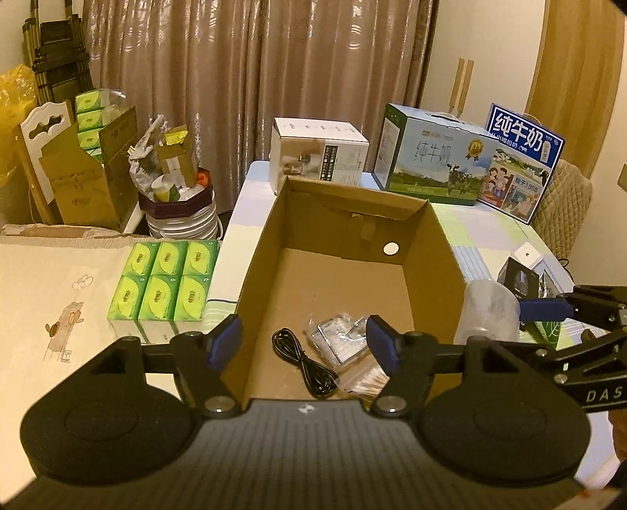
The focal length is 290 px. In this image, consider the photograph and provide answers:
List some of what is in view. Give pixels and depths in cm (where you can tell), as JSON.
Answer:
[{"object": "cardboard box", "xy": [443, 251], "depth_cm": 32.9}, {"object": "clear packet", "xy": [339, 341]}, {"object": "coiled black cable", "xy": [304, 363]}]

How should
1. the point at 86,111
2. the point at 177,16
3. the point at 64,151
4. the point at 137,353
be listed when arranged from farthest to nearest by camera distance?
the point at 177,16 > the point at 86,111 > the point at 64,151 > the point at 137,353

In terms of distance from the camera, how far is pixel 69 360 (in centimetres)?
49.1

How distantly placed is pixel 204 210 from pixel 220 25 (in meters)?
0.952

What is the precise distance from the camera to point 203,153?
152.2cm

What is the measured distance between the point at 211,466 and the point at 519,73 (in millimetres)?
1045

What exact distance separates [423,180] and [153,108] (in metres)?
1.434

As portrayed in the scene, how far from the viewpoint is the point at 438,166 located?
608mm

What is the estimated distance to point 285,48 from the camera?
3.951ft

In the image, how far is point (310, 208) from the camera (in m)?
0.426

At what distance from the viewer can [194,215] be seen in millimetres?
1022

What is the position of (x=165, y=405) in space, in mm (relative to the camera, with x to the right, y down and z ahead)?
(-32, 36, 55)

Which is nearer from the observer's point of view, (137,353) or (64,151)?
(137,353)

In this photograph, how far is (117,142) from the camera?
852mm

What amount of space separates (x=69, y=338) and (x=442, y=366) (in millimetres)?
811

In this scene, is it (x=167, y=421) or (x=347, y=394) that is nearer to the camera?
(x=167, y=421)

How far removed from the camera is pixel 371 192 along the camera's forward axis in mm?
396

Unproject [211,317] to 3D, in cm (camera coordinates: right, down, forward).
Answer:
(-12.2, 8.8, 35.6)
